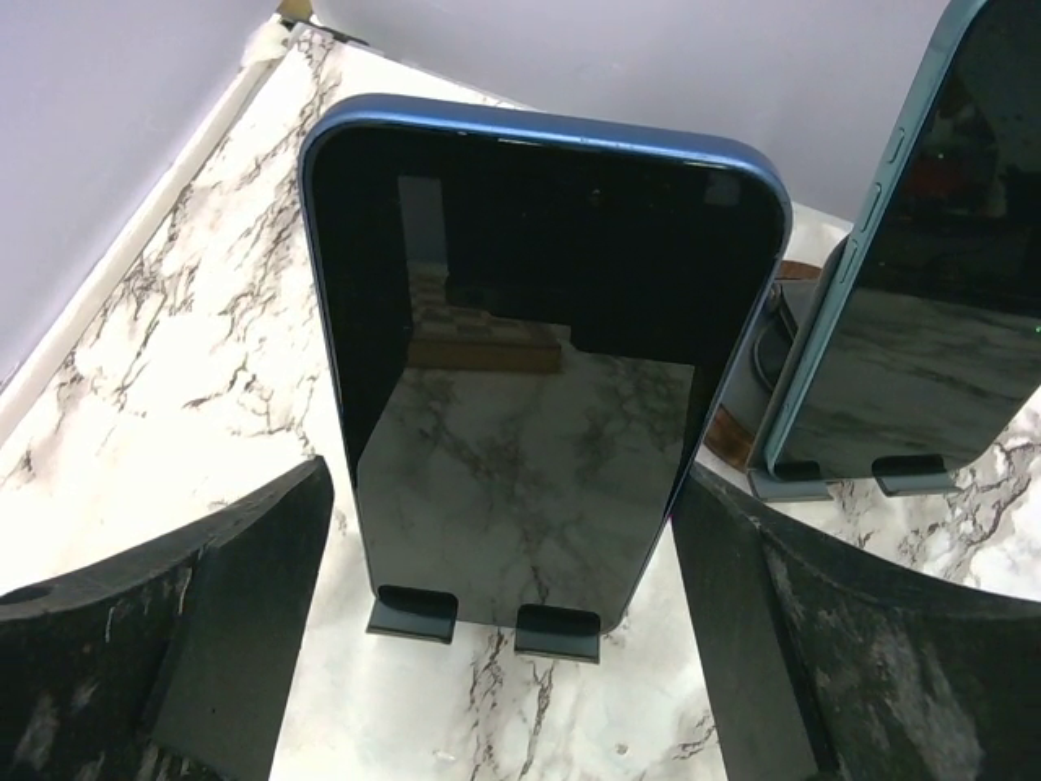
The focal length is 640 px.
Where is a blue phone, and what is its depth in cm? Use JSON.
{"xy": [529, 275], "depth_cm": 9.8}
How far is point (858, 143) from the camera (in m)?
0.285
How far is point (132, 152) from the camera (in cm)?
26.6
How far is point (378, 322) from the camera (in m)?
0.108
